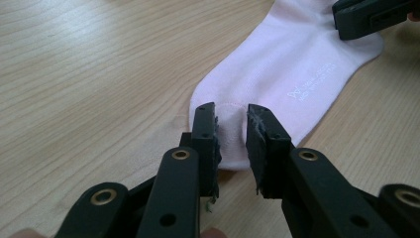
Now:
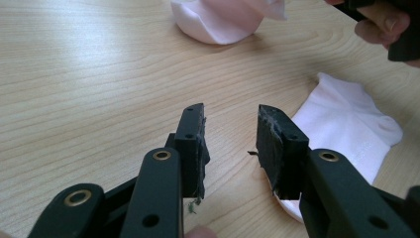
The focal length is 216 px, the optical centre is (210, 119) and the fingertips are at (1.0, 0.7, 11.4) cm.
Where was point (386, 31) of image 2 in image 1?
out of view
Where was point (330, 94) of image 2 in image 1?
[291, 11]
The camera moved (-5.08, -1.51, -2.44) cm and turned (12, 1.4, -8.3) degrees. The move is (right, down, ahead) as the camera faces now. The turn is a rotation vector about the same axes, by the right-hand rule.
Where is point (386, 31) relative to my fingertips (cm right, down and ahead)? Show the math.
In image 1: out of view, so can't triangulate
Depth by eye: about 18.2 cm
Right of the camera: about 15.1 cm
Down from the camera: about -7.5 cm
From the fingertips = (right, down, depth) - fingertips = (15.1, -7.5, 18.2) - (1.0, 0.7, 11.4) = (14.1, -8.2, 6.8) cm
Would closing now pinch that exact spot? no
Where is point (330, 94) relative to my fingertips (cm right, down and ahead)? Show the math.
In image 1: (291, 11)
Lens distortion: small
Without the rotation = (291, 11) rotated by (-12, -1.4, 8.3) degrees = (290, 74)
Parallax in x = 290 - 330 = -40 px
Pixels from centre = 290 - 210 = 80 px
Depth = (focal length * move right - pixels from centre * move ahead) / parallax = (216 * (-5.08) - 80 * (-2.44)) / (-40) = (-1097.28 - (-195.2)) / (-40) = -902.08 / (-40) = 22.6 cm
Right of the camera = (x - centre x) * depth / focal length = (330 - 210) * 22.6 / 216 = 12.6 cm
Down from the camera = (y - centre y) * depth / focal length = (94 - 119) * 22.6 / 216 = -2.6 cm
From the fingertips = (right, down, depth) - fingertips = (12.6, -2.6, 22.6) - (1.0, 0.7, 11.4) = (11.6, -3.3, 11.2) cm
Would closing now pinch that exact spot? no
